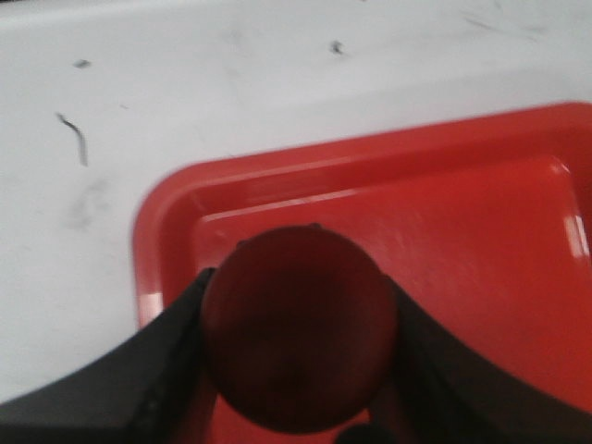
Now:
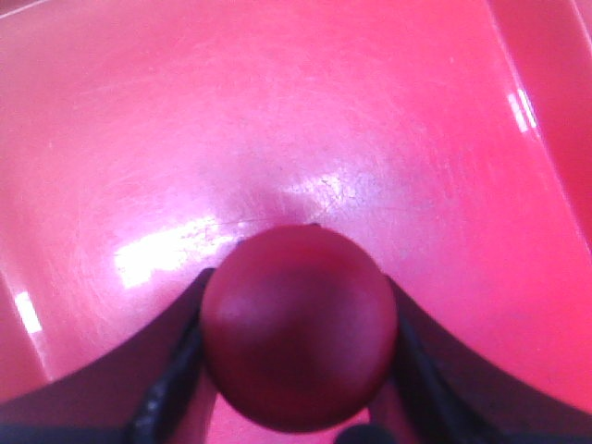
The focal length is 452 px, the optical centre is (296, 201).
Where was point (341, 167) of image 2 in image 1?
hidden
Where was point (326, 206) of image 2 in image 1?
hidden
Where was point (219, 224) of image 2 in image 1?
hidden
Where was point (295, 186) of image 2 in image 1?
hidden
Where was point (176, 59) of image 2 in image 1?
hidden
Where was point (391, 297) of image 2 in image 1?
on the gripper
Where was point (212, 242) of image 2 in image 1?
hidden
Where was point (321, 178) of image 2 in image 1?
hidden
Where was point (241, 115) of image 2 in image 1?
hidden
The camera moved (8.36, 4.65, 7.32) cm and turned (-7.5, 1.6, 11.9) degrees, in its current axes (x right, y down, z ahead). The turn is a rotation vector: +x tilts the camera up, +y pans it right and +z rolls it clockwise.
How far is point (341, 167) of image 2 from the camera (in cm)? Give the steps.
Match in image 1: hidden, so can't triangulate
Estimated depth ≈ 17.9 cm
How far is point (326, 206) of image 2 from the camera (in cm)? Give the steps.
Match in image 1: hidden, so can't triangulate
Estimated depth ≈ 17.8 cm
